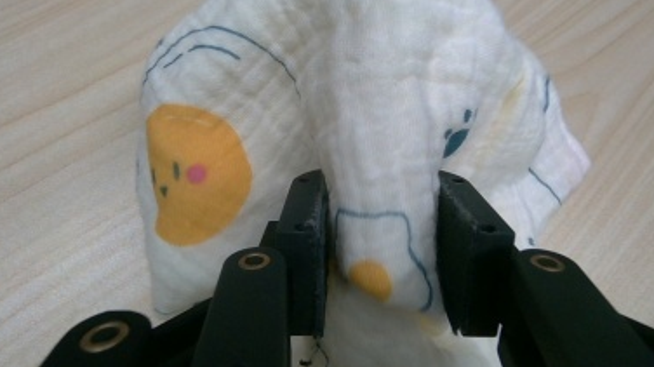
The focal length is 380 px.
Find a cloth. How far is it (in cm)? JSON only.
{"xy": [355, 73], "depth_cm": 9.1}
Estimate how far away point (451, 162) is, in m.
0.109
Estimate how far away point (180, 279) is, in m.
0.100
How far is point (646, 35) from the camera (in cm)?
18.4
